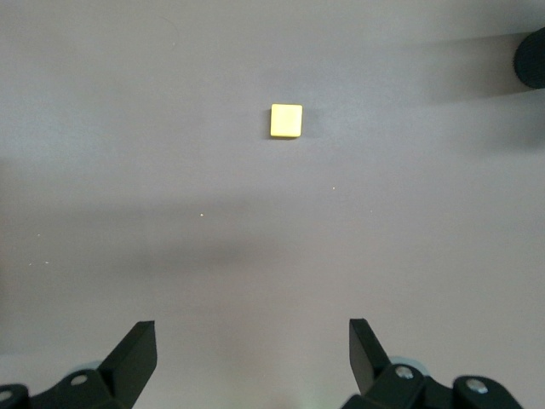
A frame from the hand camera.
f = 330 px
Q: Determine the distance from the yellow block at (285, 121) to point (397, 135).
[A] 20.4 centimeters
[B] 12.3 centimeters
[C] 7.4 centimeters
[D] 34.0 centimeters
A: A
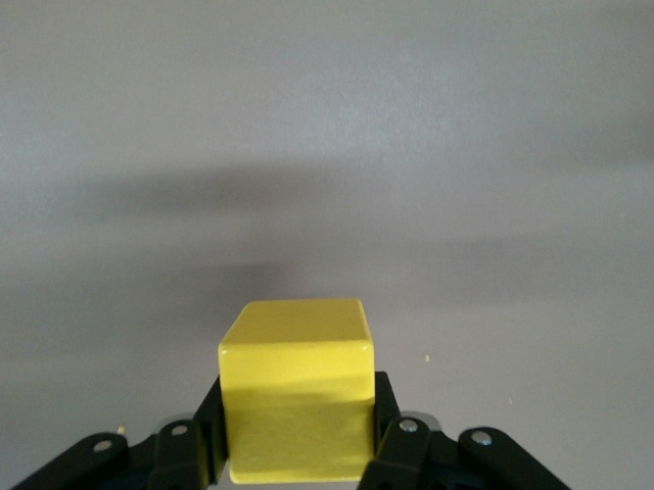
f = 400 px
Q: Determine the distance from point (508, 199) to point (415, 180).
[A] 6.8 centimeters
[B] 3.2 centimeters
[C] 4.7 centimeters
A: A
